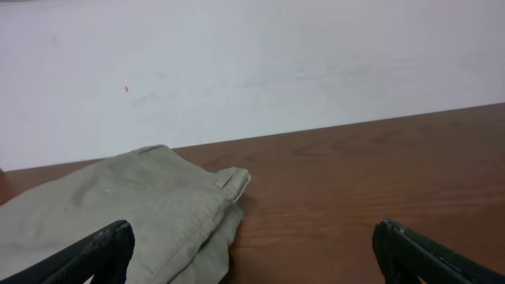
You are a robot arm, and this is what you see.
The forward offset of the cloth near (x=143, y=188) from the gripper's fingertips along the gripper's axis is 19 centimetres.
In the left-right direction, the cloth near (x=143, y=188) is displaced from the claw by 14 centimetres left.
